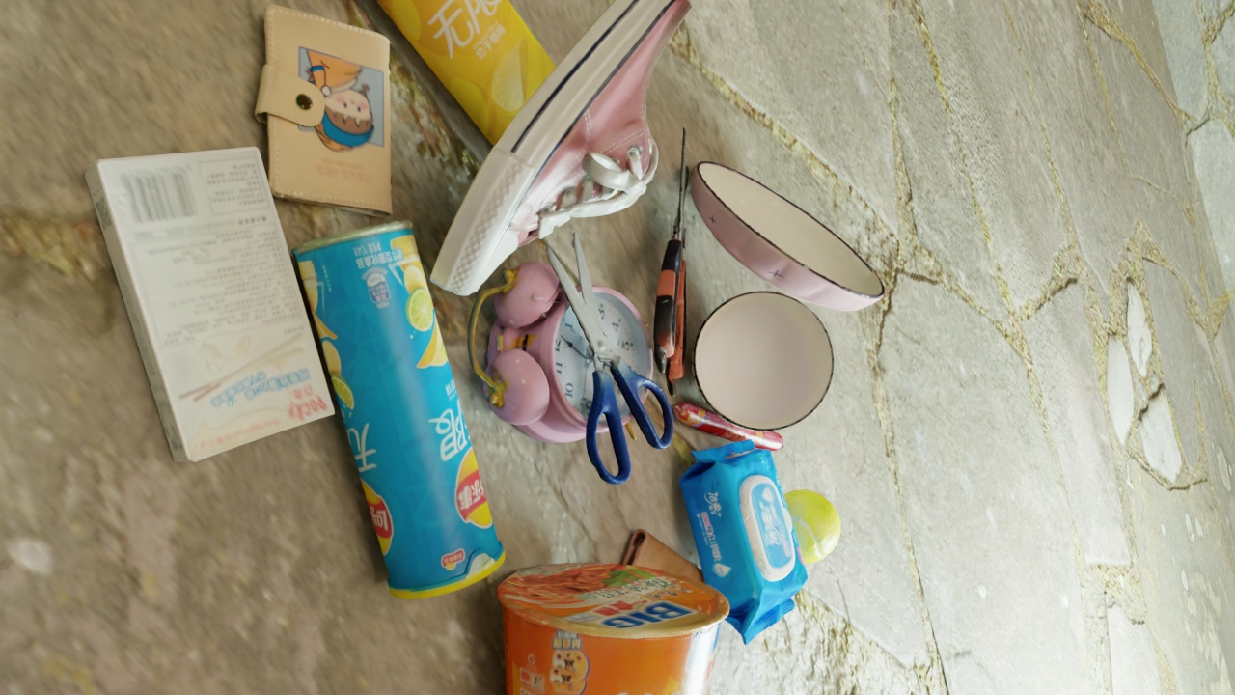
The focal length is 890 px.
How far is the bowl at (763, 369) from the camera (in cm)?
75.4
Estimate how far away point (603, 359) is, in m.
0.587
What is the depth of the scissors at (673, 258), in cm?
70.3
